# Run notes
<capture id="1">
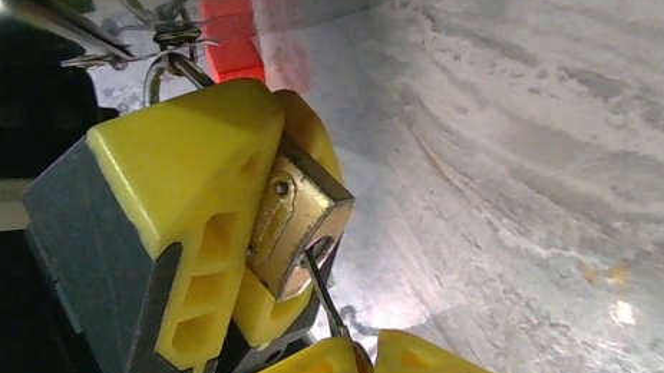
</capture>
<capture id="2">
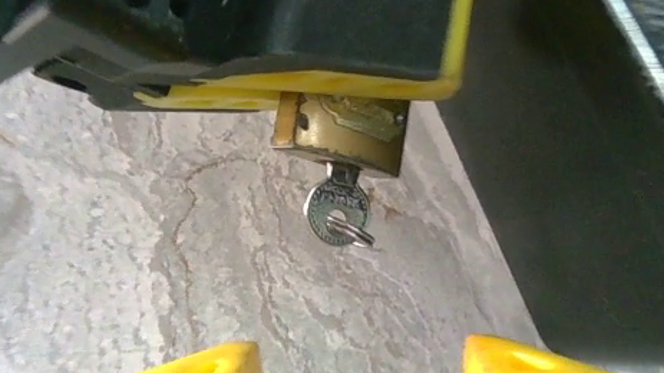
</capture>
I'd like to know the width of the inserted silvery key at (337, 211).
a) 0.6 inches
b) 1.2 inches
a
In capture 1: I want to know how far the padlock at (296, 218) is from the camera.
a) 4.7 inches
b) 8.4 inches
a
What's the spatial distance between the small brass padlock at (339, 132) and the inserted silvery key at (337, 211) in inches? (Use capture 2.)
0.7 inches
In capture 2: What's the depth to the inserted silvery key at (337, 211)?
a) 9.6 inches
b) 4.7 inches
b
